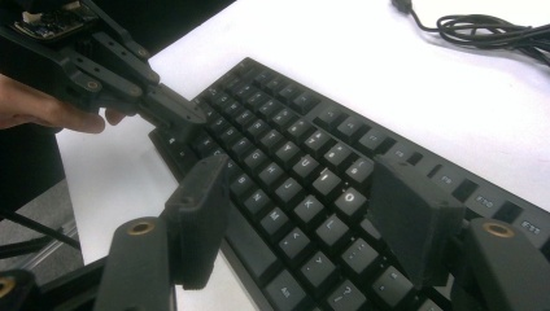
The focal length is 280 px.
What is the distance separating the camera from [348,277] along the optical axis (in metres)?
0.14

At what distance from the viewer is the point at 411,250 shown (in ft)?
0.25

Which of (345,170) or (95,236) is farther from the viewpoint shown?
(95,236)

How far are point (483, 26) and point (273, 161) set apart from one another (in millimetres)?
196

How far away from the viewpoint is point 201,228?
2.75 inches

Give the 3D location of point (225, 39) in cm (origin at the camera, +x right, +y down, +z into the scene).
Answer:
(-6.6, -15.5, 37.5)

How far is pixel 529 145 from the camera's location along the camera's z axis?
164 mm

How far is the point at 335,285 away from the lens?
0.14 m

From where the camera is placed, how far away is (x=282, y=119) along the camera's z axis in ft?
0.69

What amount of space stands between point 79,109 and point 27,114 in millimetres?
39

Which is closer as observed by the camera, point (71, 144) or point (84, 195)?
point (84, 195)

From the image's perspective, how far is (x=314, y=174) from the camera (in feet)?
0.58

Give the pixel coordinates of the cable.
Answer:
[480, 29]

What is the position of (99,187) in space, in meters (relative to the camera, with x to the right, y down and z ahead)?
(-0.166, 0.030, 0.266)

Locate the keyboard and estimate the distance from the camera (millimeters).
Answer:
(311, 148), 186 millimeters

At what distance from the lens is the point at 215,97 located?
26.0cm

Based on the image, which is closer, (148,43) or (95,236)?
(95,236)

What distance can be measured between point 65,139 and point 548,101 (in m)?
0.46

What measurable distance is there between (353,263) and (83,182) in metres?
0.27
